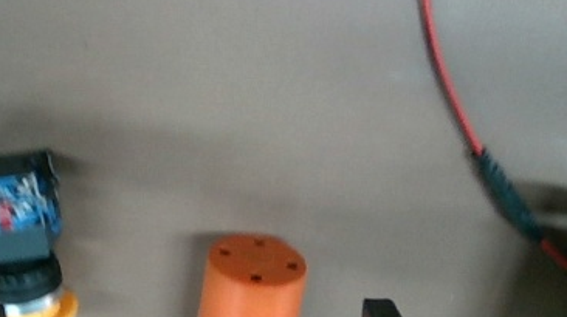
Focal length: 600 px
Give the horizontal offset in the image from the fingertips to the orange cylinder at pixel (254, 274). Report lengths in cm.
right: 2.2
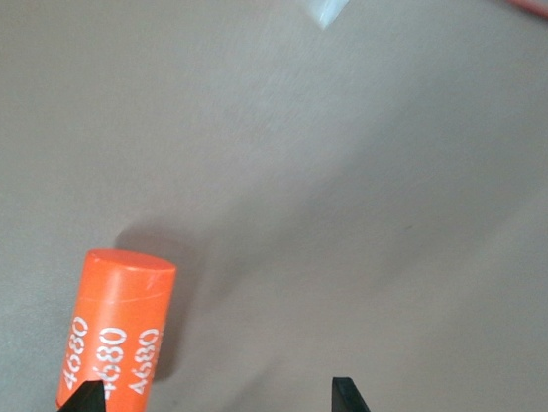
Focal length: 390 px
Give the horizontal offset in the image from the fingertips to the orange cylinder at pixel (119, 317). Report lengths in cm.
left: 4.9
